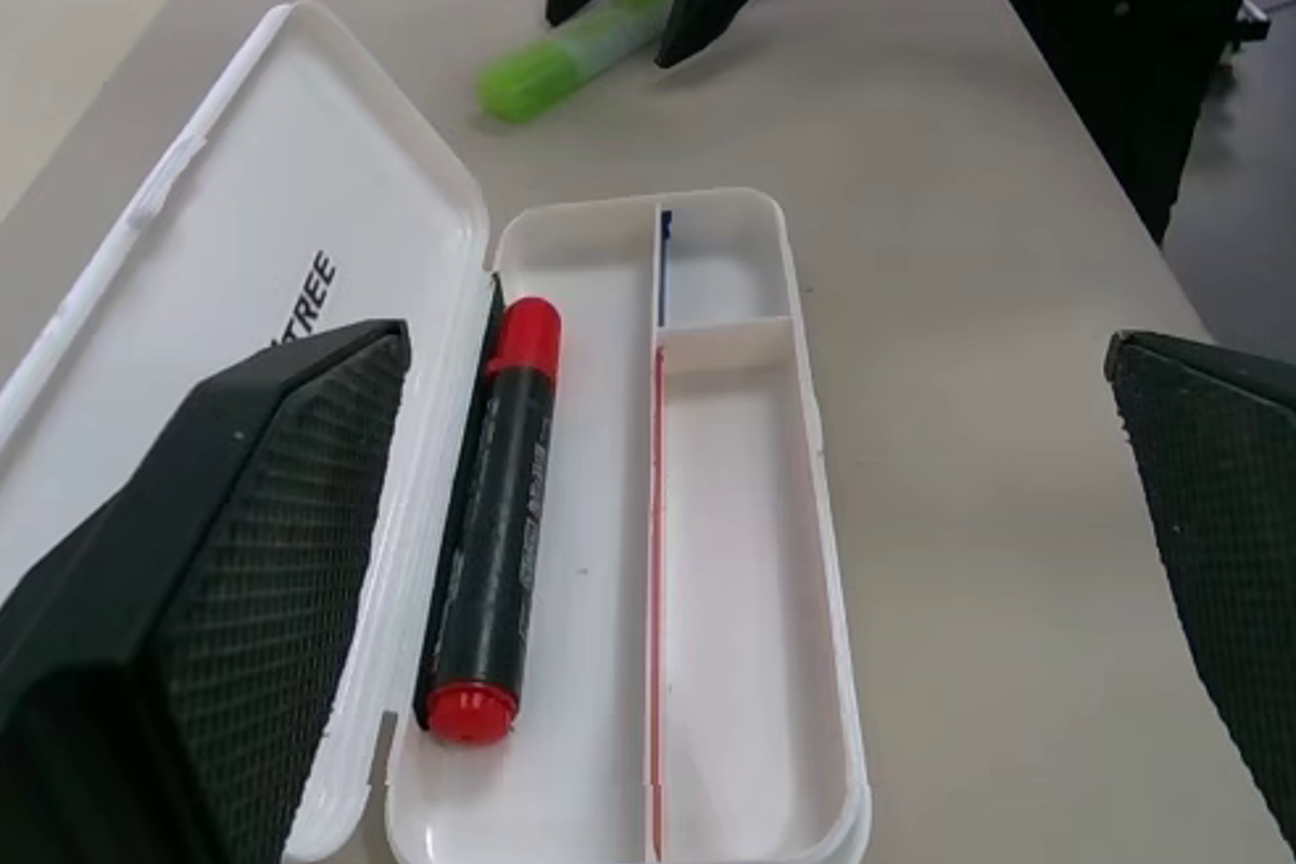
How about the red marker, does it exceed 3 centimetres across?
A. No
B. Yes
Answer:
A.
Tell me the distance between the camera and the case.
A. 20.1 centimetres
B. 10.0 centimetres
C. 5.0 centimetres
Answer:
A.
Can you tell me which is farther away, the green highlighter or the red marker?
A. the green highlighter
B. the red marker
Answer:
A.
